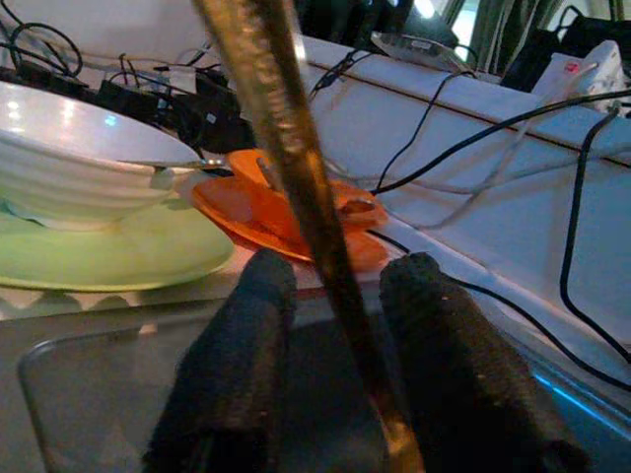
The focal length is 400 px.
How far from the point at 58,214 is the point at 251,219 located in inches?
7.34

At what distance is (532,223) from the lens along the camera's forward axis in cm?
44.3

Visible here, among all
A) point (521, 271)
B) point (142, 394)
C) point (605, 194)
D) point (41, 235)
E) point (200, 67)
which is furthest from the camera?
point (200, 67)

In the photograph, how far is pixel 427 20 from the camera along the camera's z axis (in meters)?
0.648

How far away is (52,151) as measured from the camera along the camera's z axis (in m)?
0.205

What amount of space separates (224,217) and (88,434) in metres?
0.259

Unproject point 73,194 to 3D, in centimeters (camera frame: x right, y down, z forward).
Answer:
(-14.1, -2.3, 23.0)

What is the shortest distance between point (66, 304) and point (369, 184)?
439 mm

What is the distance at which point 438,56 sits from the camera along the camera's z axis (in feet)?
1.530

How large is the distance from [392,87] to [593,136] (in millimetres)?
273

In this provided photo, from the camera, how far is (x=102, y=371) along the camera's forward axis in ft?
0.569

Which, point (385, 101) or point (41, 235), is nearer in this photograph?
point (41, 235)

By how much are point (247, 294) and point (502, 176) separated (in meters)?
0.452

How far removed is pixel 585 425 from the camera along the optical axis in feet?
1.104

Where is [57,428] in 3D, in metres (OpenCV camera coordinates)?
(-0.093, 0.070, 0.143)

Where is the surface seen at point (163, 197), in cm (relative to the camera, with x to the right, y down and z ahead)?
(-10.6, -2.5, 27.5)

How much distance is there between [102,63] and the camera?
2.335 feet

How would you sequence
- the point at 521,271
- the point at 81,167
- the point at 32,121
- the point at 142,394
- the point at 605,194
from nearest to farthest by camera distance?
the point at 142,394
the point at 81,167
the point at 32,121
the point at 605,194
the point at 521,271

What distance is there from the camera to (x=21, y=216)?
25.2cm

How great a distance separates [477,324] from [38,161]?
0.228 meters

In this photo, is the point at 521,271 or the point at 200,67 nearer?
the point at 521,271

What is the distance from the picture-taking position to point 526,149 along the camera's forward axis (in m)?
0.441
